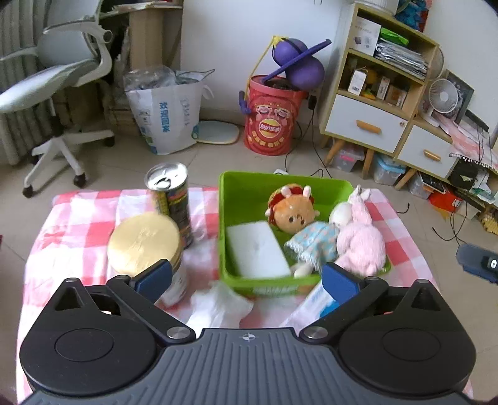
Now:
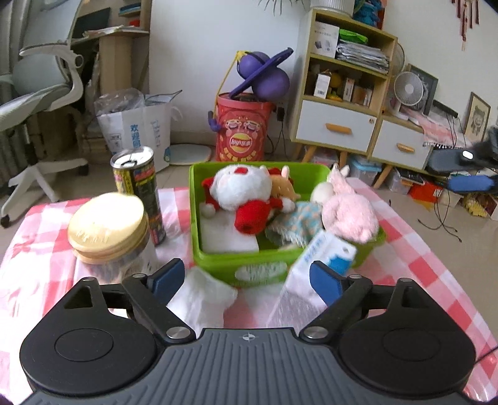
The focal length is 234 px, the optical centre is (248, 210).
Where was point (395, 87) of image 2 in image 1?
[430, 92]
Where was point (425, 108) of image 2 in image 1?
[457, 116]
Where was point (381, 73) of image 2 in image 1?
[418, 78]
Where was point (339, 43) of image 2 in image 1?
[379, 41]
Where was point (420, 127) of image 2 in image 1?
[449, 137]
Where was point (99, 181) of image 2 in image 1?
[125, 151]
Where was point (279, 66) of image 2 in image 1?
[314, 55]
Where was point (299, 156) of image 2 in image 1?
[327, 145]
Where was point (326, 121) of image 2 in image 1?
[358, 117]
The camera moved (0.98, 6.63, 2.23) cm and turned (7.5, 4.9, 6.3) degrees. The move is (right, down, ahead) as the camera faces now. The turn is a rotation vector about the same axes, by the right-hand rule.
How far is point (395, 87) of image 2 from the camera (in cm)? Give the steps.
In image 1: (430, 92)
Lens distortion: too large to triangulate
Estimated depth ≈ 86.6 cm
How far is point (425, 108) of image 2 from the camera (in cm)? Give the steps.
In image 1: (457, 116)
Lens distortion: too large to triangulate
Estimated depth ≈ 101.1 cm
